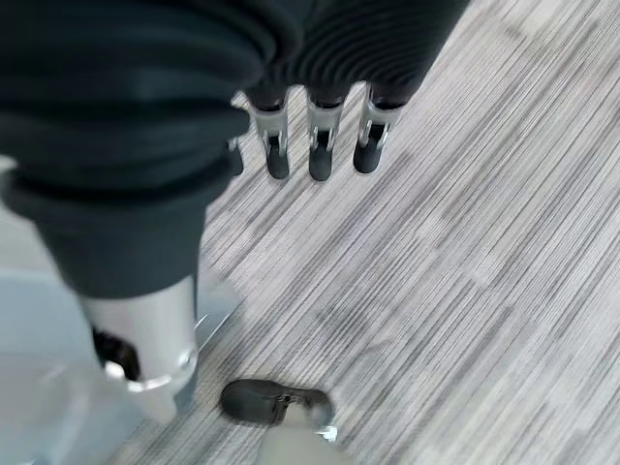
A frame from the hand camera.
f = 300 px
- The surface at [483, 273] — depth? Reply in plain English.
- Along the camera's viewing axis, the surface at [483, 273] is 21.2 inches out.
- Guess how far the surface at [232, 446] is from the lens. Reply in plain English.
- From the viewpoint of this photo, the surface at [232, 446] is 19.5 inches away.
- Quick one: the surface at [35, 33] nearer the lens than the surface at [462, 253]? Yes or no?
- Yes
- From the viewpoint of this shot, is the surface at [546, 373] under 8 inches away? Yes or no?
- No
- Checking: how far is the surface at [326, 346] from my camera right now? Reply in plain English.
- In camera coordinates, the surface at [326, 346] has a depth of 20.5 inches.
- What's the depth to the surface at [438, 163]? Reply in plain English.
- The z-distance from the camera to the surface at [438, 163] is 22.7 inches.
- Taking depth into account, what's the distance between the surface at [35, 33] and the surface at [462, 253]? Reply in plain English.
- From the surface at [35, 33] to the surface at [462, 253] it is 23.9 inches.
